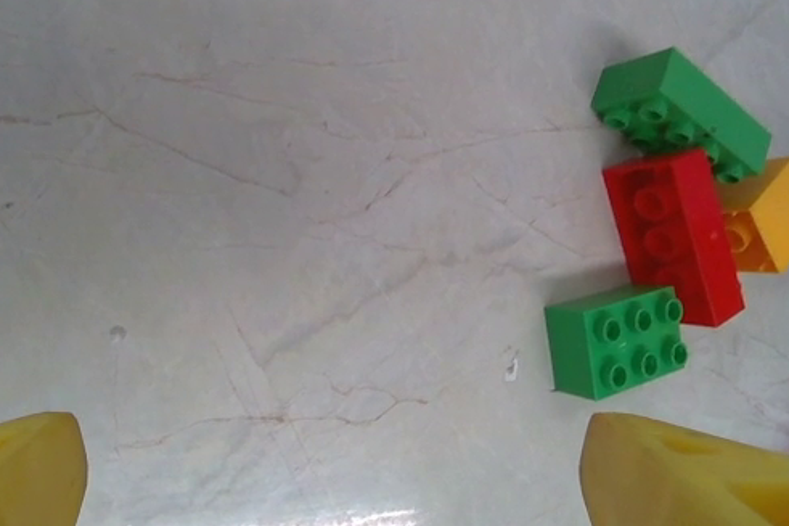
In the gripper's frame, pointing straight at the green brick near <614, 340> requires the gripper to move down.
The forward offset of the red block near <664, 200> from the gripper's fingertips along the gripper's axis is 14.2 centimetres.
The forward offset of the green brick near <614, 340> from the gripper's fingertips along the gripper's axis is 10.7 centimetres.
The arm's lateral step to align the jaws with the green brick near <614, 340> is 9.9 centimetres to the right.
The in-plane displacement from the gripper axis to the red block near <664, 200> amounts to 12.4 centimetres to the right and 2.6 centimetres down.
